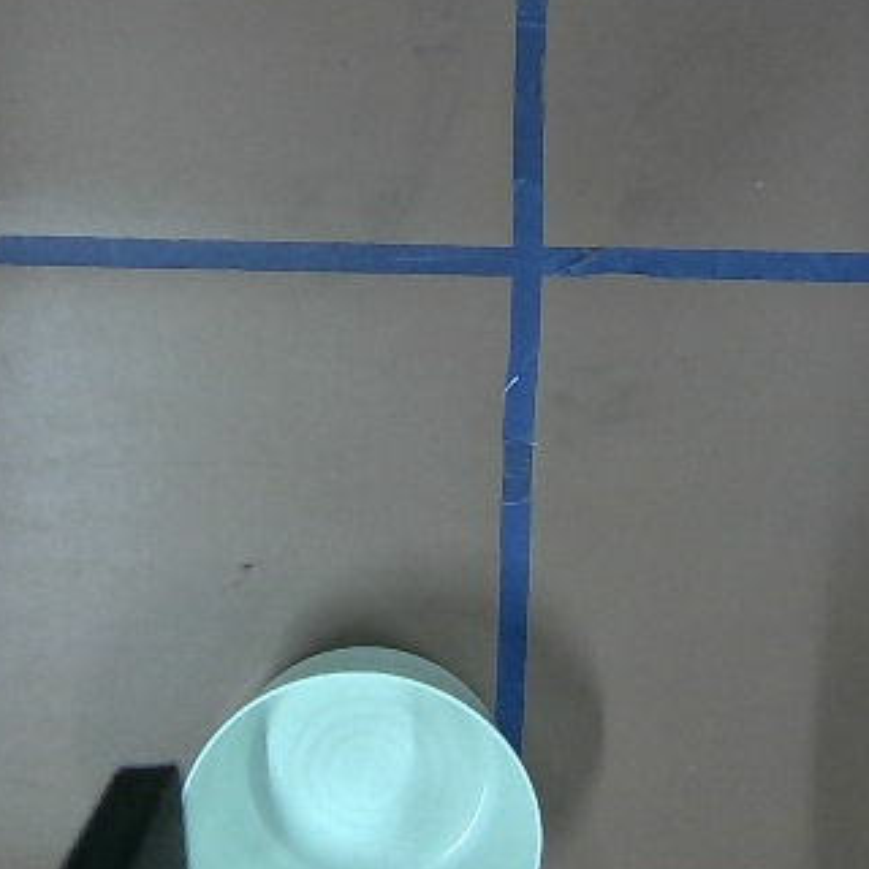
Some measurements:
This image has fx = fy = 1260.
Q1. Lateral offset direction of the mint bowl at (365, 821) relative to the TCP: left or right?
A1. left

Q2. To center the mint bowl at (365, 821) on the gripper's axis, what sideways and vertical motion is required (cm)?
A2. left 5.0 centimetres and down 15.3 centimetres

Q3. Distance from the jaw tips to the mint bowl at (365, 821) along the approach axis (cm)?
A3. roughly 28.3 centimetres

